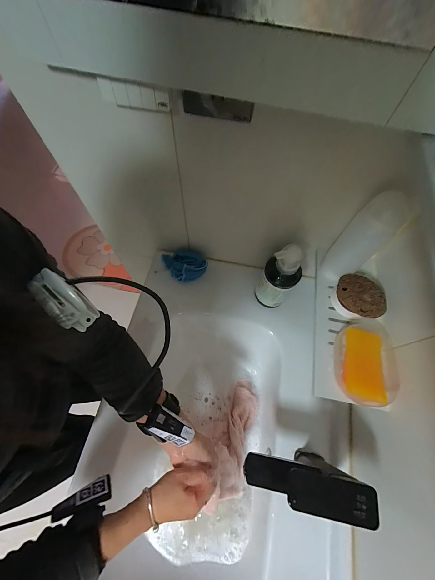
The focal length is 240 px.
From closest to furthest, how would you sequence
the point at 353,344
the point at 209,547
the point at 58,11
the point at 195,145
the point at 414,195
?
the point at 58,11
the point at 414,195
the point at 195,145
the point at 353,344
the point at 209,547

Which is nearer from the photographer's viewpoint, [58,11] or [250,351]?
[58,11]

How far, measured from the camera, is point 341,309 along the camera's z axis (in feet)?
1.43

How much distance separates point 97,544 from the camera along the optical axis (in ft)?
0.99

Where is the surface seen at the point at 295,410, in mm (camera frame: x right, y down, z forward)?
(160, 245, 498)

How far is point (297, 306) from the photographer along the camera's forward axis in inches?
21.74

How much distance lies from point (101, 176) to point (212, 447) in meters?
0.52

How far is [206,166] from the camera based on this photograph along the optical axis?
1.302 ft

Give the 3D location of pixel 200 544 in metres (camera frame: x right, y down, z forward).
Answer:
(-0.031, 0.480, 0.459)

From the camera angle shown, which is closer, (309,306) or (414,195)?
(414,195)

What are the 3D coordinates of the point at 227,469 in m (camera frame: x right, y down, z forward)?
(0.019, 0.328, 0.445)

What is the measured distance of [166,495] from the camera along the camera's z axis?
356 mm

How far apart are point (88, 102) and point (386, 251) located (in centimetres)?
52.9

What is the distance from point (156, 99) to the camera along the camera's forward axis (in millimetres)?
282

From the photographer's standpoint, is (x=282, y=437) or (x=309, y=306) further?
(x=309, y=306)

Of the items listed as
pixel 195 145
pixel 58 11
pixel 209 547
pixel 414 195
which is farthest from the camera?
pixel 209 547

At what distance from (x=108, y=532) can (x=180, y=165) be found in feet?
1.72

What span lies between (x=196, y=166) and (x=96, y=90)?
0.16 metres

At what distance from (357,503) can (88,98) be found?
23.22 inches

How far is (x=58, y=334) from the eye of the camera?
0.28 metres

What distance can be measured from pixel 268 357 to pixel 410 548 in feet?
1.15

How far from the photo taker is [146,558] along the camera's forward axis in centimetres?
44.6

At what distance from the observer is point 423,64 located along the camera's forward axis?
19.9cm
